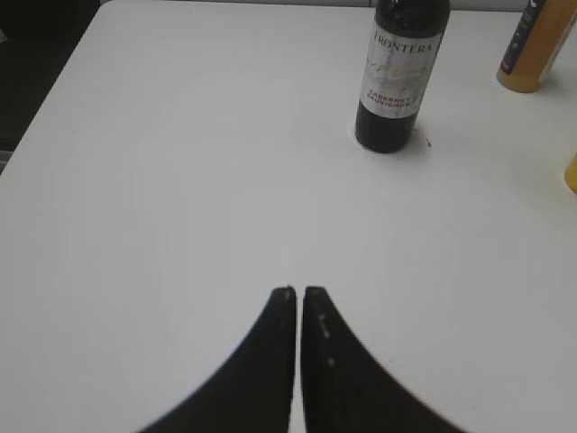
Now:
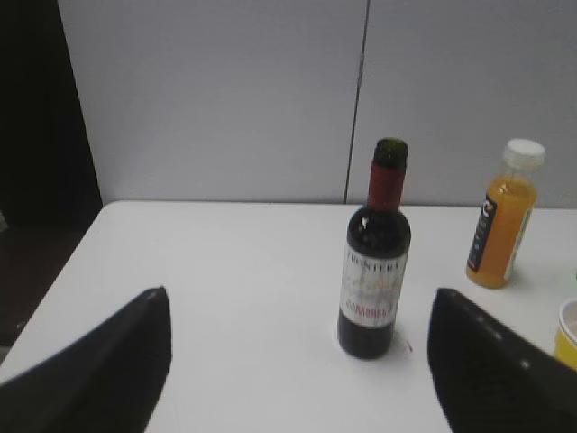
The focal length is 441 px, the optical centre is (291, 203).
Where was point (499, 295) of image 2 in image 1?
[528, 99]
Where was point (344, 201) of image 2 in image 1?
[369, 5]
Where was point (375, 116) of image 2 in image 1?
out of view
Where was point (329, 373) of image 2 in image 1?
[344, 166]
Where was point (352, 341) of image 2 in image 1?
[370, 135]
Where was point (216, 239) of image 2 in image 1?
[228, 38]
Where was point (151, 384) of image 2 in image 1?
on the gripper
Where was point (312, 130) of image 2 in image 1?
out of view
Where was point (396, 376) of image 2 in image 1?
[411, 171]
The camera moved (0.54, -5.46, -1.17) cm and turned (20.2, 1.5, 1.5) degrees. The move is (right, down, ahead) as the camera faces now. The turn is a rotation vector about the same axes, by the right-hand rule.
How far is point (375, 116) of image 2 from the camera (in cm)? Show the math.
In image 1: out of view, so can't triangulate
Depth by eye ≈ 70.6 cm
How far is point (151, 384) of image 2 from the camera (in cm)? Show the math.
In image 1: it moves with the camera, so can't triangulate
Depth by eye ≈ 10.6 cm
